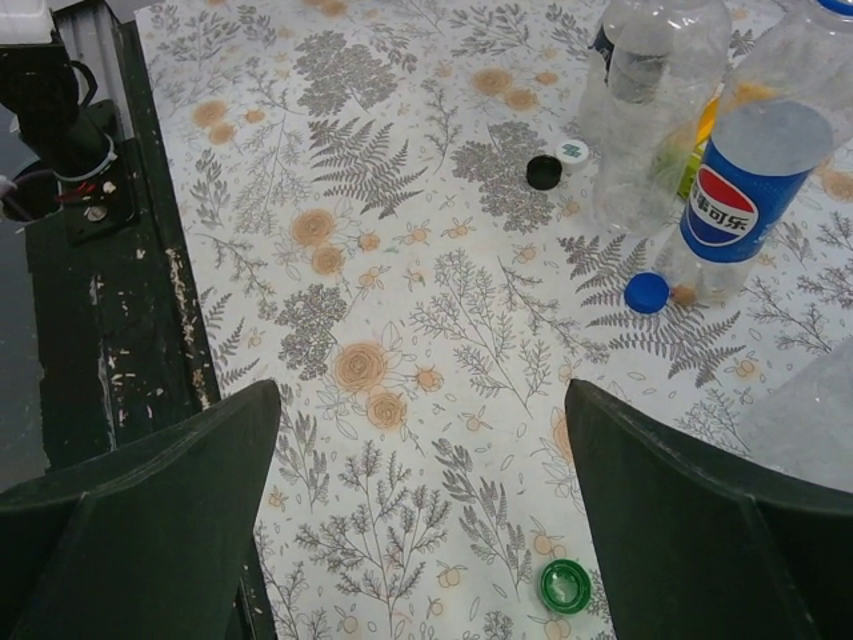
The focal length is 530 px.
Query: Looking at this image, is the seemingly labelled bottle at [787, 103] placed to the right or the left of the green cap at [564, 583]?
Result: right
Query: Which direction in the image, down or up, should the green cap at [564, 583] be moved toward the seemingly labelled bottle?
Result: up
